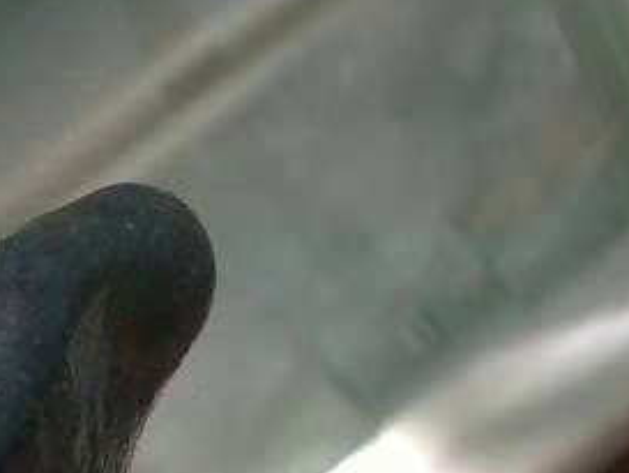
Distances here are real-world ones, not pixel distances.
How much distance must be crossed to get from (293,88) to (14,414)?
1.224 ft

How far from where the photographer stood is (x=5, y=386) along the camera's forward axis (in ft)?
0.21

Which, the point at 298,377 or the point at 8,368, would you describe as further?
the point at 298,377

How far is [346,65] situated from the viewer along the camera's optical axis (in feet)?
1.41

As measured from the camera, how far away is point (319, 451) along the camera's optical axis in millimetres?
543

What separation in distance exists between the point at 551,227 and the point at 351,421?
0.16 meters

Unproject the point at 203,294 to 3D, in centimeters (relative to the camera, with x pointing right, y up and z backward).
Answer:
(-1.2, -0.6, -10.2)

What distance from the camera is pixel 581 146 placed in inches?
19.71

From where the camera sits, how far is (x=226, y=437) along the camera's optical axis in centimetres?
51.7

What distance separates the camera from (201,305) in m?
0.10

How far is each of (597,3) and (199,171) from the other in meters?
0.22

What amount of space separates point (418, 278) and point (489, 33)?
0.459 feet

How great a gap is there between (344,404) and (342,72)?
7.85 inches

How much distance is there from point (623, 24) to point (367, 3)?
14.4 centimetres

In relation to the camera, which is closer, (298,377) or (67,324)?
(67,324)

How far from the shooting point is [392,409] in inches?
21.53

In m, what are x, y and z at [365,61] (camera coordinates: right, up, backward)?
(0.024, 0.082, -0.432)

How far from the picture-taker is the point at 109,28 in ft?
1.55

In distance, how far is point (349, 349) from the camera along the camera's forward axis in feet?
1.70

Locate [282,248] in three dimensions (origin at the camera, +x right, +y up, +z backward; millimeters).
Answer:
(-15, -5, -470)
